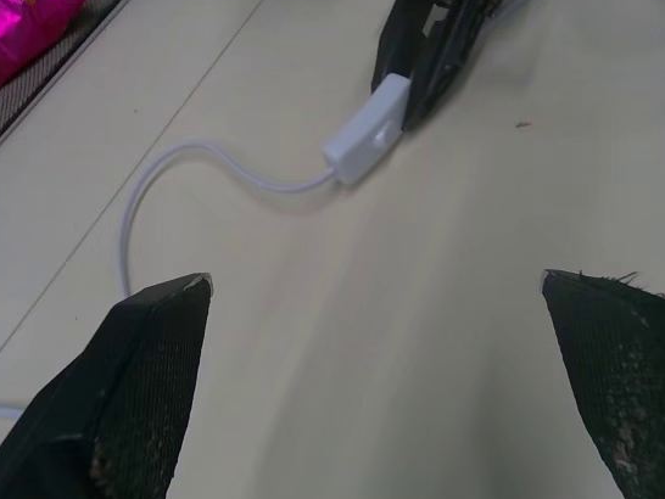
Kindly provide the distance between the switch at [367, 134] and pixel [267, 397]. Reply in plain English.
Between the switch at [367, 134] and pixel [267, 397], the distance is 13.2cm.
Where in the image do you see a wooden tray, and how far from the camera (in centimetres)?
I can't find the wooden tray in this picture.
